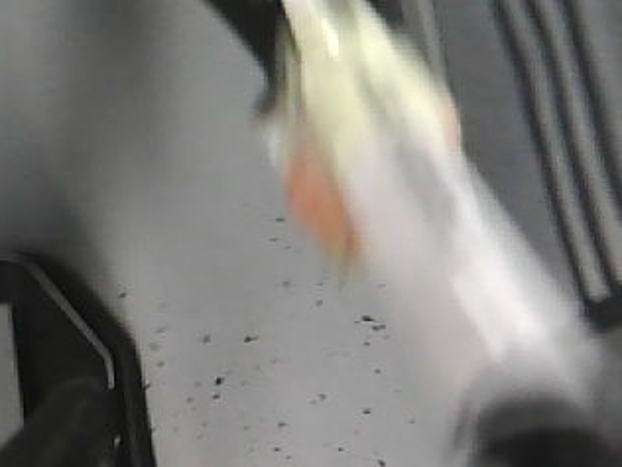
- need distance pixel 215,227 to pixel 357,355
(in millimetres)
- Best guess: 219 millimetres.
- Estimate the distance that separates pixel 8,60 and pixel 158,432. (in millimetres)
- Somewhere around 490 millimetres.
- How far back from the lens is pixel 60,201 in millimetres?
- It's 1132 millimetres away.
- camera to pixel 158,432 distance pls
(in millimetres)
- 1056 millimetres from the camera.
- Depth estimate for pixel 593,105, please. (in millimetres)
- About 437 millimetres.
